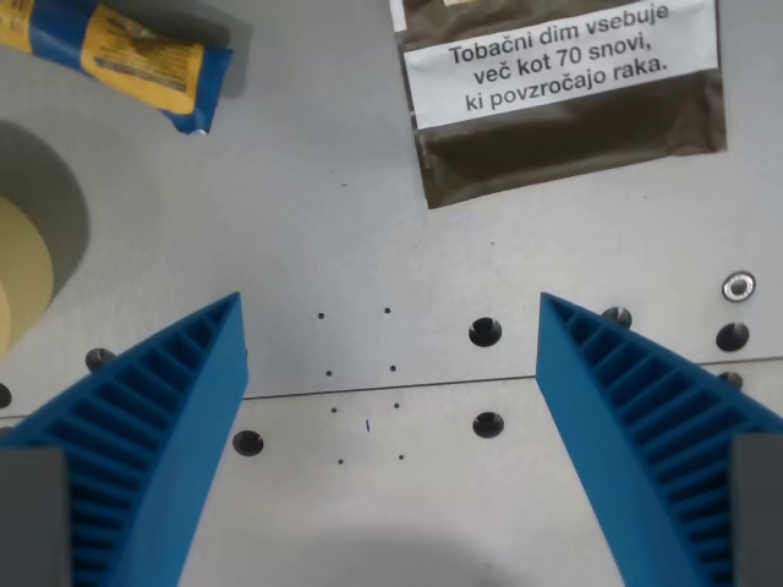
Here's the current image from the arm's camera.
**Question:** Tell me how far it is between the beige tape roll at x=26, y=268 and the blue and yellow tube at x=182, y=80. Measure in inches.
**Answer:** 4.8 in

